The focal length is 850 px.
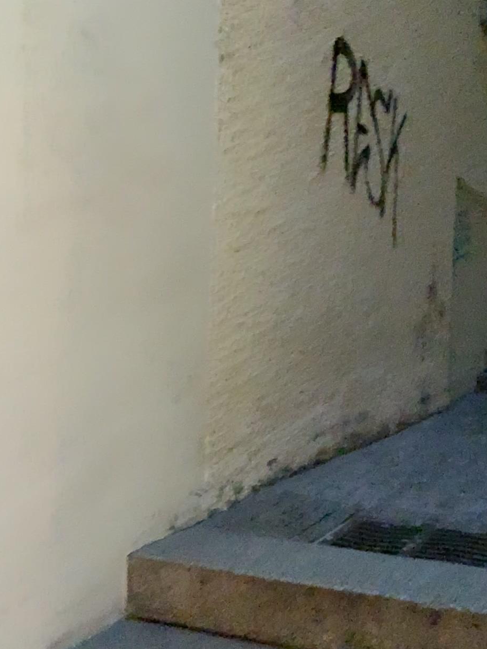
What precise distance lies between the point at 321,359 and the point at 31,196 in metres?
1.89

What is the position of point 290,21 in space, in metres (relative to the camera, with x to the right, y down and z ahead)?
(0.18, -1.15, 3.23)

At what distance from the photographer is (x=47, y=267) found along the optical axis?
2035 mm

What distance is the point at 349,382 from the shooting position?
393 cm

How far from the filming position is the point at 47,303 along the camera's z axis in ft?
6.69

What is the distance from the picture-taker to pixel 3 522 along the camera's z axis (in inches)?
75.2

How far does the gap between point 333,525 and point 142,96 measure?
1467 millimetres

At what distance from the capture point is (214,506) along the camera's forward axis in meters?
2.82

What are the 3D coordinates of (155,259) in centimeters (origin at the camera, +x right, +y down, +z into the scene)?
(-26, -19, 246)

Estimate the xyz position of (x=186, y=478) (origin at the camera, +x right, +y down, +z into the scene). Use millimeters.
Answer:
(-180, 488, 2664)

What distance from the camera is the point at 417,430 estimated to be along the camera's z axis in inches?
185

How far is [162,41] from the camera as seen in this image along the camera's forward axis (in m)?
2.47

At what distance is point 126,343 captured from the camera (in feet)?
7.72

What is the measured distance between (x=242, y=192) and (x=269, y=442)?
0.94 meters

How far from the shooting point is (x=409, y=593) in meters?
2.04
